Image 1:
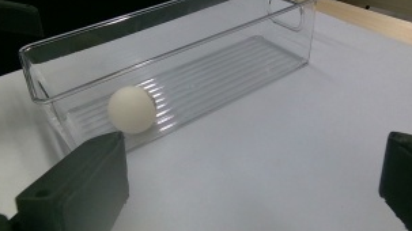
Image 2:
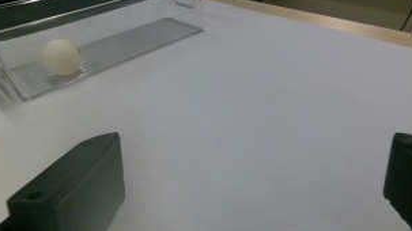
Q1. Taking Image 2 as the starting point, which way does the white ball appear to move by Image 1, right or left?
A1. Right.

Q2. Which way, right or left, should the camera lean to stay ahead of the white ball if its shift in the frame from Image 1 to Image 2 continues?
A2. Left.

